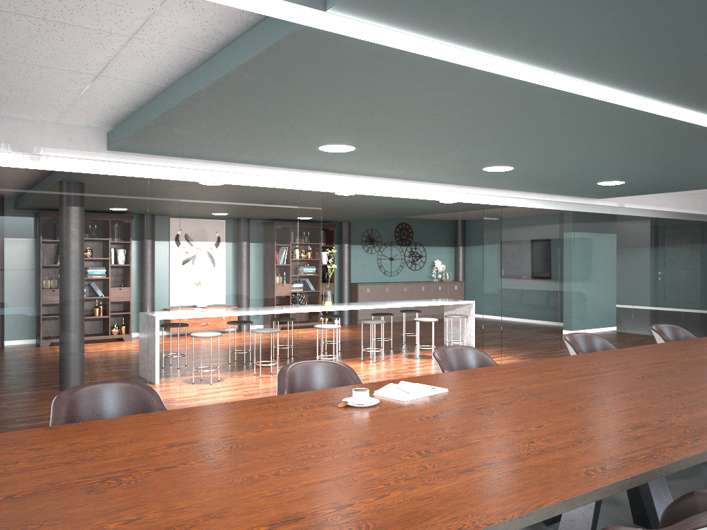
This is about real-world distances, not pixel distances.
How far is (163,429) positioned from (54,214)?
273 centimetres

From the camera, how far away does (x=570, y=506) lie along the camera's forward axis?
1.44 m

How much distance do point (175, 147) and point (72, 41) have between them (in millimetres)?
1549

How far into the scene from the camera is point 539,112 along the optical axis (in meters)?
3.14

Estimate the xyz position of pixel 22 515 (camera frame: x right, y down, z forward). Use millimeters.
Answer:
(-723, 548, 1337)

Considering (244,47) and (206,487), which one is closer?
(206,487)

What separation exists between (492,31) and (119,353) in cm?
351

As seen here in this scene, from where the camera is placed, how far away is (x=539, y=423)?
2.11 m

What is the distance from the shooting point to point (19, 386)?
13.3 feet

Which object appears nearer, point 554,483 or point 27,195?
point 554,483

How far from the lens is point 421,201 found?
7.79 meters

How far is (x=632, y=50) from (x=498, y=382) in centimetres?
149

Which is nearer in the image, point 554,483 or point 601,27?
point 554,483

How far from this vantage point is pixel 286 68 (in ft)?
8.01

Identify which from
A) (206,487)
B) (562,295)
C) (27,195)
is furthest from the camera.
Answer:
(562,295)

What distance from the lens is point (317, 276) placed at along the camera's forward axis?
5377 mm

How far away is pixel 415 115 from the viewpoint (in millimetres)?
3221

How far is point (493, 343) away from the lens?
664 cm

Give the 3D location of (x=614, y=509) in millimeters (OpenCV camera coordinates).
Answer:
(1333, 1249, 3124)

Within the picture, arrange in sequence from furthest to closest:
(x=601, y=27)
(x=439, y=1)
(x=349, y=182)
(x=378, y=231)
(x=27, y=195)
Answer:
(x=378, y=231) → (x=349, y=182) → (x=27, y=195) → (x=601, y=27) → (x=439, y=1)

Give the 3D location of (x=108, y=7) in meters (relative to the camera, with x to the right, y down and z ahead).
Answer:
(-0.90, -0.94, 2.25)

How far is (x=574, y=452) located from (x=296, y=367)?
5.04 feet

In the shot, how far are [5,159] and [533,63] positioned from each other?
3385mm
